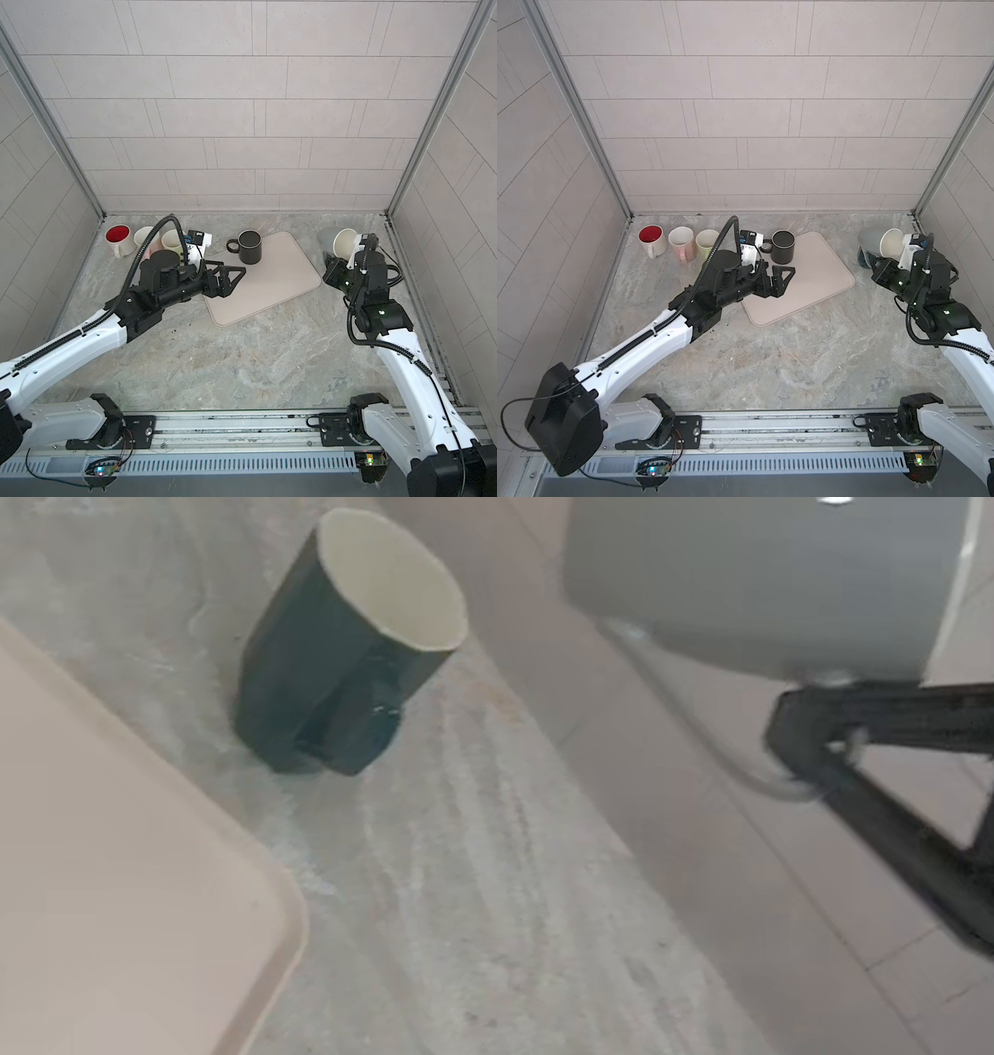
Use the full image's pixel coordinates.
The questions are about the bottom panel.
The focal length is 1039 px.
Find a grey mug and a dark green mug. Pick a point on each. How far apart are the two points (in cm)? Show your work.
Grey mug: at (777, 530), depth ≈ 27.7 cm
Dark green mug: at (342, 658), depth ≈ 47.1 cm
Offset in the image plane ≈ 11.8 cm
Depth offset = 47.1 − 27.7 = 19.4 cm
Total distance = √(offset in the image plane² + depth offset²) = √(11.8² + 19.4²) = 22.7 cm
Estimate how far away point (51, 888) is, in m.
0.423
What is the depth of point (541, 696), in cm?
78.9
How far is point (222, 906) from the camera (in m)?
0.464
